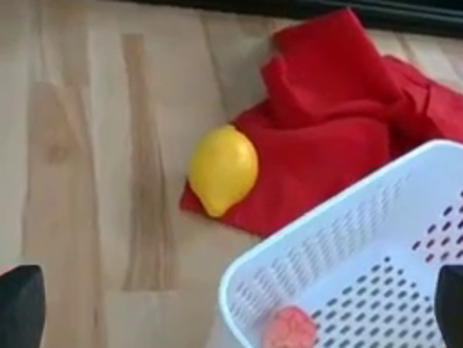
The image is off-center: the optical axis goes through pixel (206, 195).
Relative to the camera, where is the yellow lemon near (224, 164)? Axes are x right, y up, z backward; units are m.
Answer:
0.013, 0.016, -0.349
